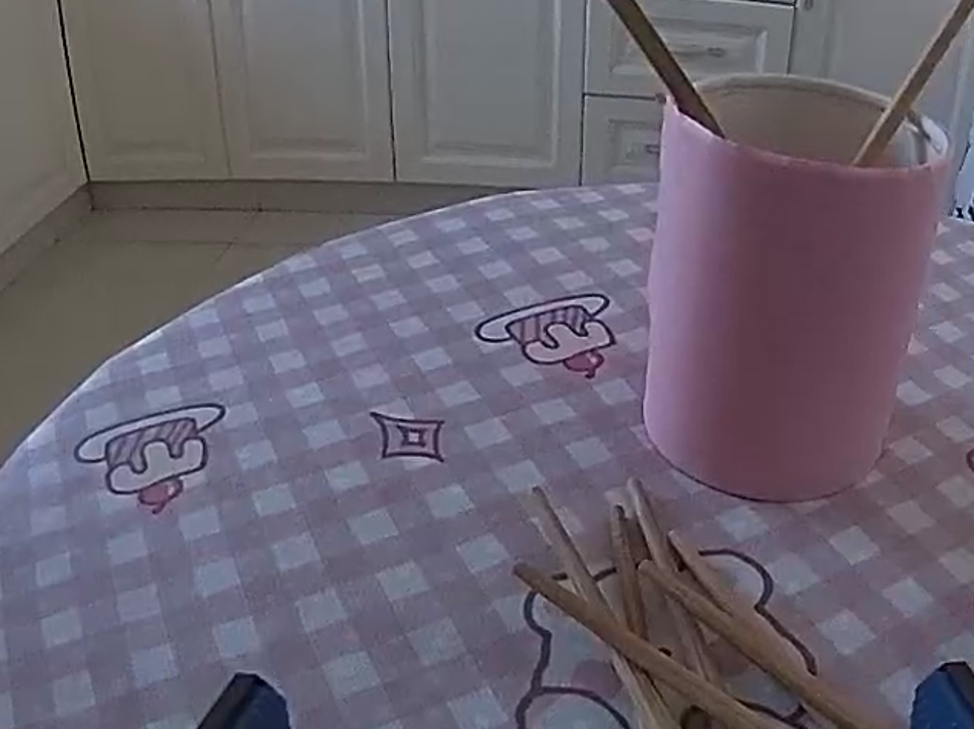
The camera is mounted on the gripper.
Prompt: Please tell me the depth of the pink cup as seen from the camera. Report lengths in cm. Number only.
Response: 24.1

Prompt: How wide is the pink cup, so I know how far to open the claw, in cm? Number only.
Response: 7.8

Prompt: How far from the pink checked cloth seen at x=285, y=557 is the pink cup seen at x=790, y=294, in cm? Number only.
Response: 15.5

